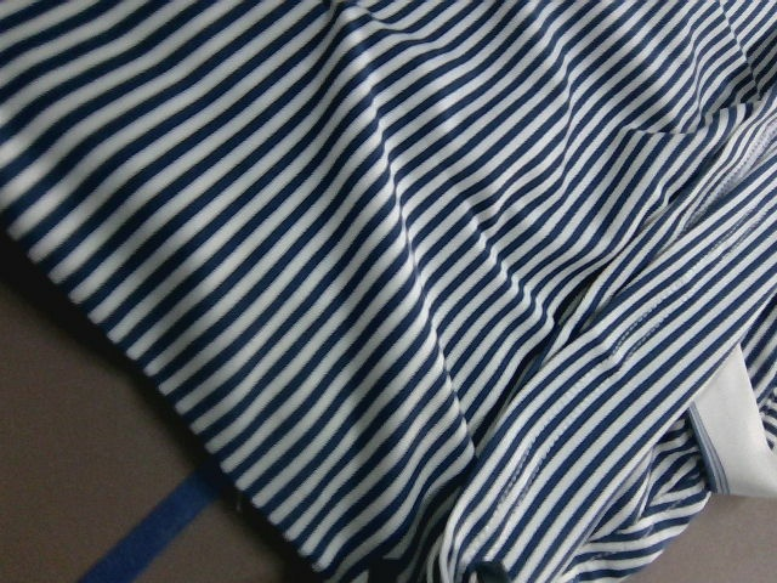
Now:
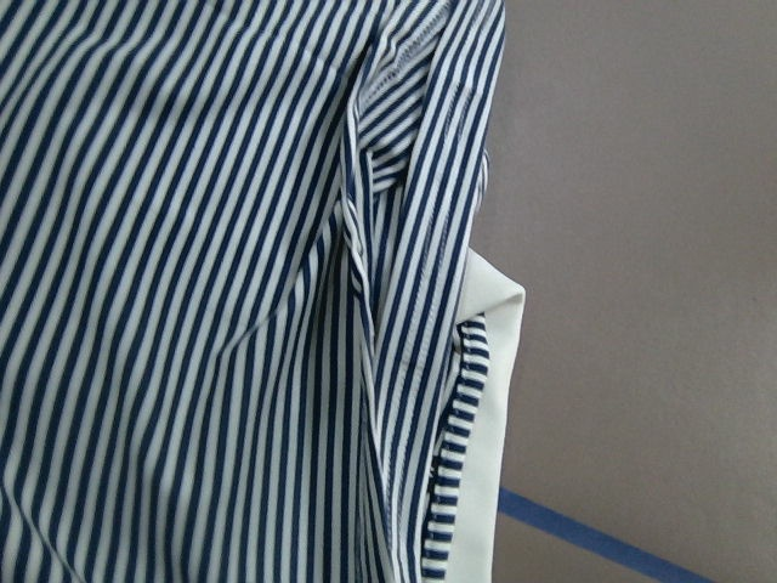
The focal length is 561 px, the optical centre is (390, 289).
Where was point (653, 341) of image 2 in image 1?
out of view
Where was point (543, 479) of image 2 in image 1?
out of view
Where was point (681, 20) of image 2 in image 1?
out of view
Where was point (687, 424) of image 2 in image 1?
out of view
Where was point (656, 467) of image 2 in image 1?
out of view
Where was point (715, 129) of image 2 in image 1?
out of view
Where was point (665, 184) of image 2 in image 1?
out of view
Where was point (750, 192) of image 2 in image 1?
out of view
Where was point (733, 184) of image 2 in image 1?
out of view
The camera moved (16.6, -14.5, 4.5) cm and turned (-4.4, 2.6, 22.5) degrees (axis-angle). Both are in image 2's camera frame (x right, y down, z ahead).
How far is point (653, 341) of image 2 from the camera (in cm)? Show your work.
Match in image 1: out of view, so can't triangulate
Depth by eye ≈ 29.0 cm
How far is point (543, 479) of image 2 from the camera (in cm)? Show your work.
Match in image 1: out of view, so can't triangulate
Depth by eye ≈ 24.8 cm
